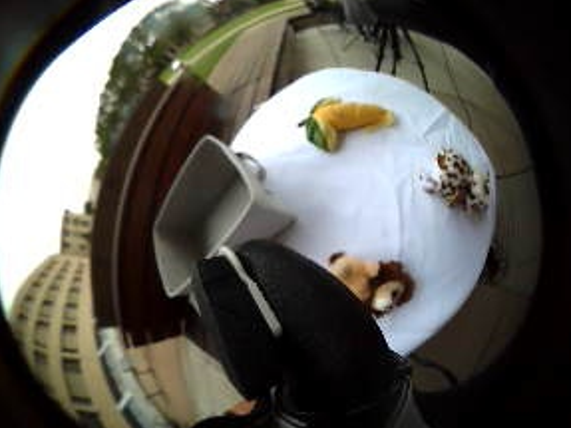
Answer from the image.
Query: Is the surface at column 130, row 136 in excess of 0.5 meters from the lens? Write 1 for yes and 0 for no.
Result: 1
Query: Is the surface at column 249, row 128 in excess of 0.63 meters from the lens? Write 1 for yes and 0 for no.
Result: 0
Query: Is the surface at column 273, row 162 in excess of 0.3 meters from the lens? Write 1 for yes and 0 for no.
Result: 1
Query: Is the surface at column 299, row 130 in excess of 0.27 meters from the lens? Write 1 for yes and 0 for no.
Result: 1
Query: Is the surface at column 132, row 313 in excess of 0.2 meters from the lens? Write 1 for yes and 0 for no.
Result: 1
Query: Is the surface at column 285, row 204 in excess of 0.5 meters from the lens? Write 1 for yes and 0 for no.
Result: 0
